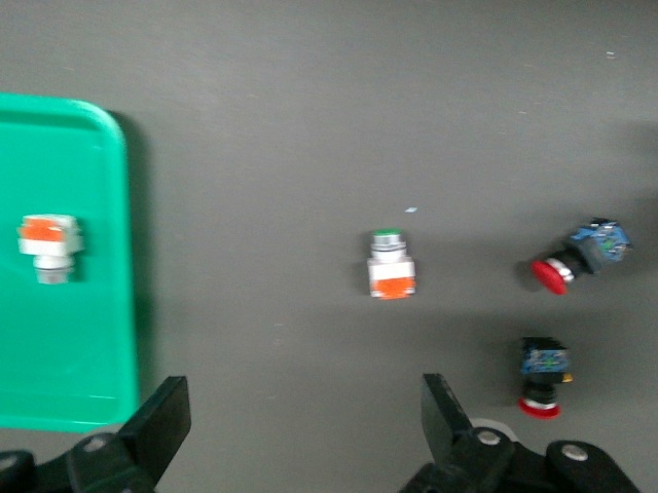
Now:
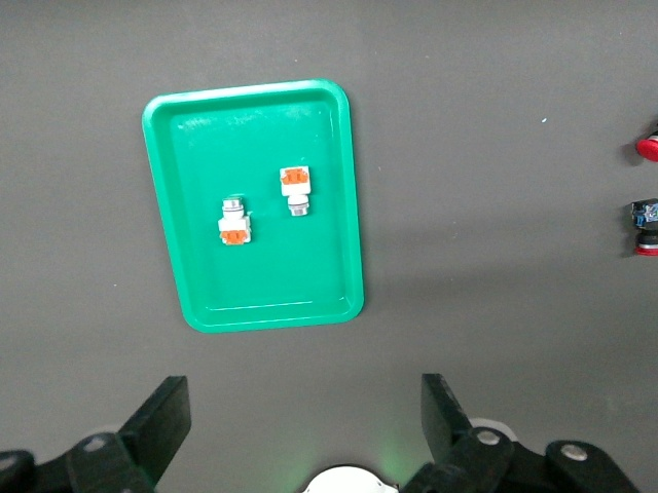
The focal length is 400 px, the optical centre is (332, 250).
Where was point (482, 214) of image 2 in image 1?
[316, 320]
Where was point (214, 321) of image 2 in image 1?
out of view
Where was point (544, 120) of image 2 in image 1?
[411, 210]
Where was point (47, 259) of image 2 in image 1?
out of view
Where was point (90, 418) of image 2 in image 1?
out of view
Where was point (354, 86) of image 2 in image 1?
[146, 118]
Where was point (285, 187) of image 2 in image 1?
[28, 243]
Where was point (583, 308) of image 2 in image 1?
hidden
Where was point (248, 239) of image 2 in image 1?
out of view
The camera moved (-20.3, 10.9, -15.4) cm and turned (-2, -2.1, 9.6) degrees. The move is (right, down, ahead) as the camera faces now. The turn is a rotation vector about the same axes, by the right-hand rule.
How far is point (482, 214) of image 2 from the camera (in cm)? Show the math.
Match in image 1: (316, 320)
Lens distortion: small
Corrected for the turn = (316, 320) rotated by (2, 2.1, -9.6) degrees = (341, 306)
Parallax in x = 341 - 482 = -141 px
Pixels from centre = 341 - 332 = 9 px
Depth = (focal length * move right - pixels from centre * move ahead) / parallax = (400 * (-20.3) - 9 * (-15.4)) / (-141) = (-8120 - (-138.6)) / (-141) = -7981.4 / (-141) = 56.6 cm
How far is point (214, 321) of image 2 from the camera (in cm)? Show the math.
Match in image 1: out of view, so can't triangulate
Estimated depth: about 58.6 cm
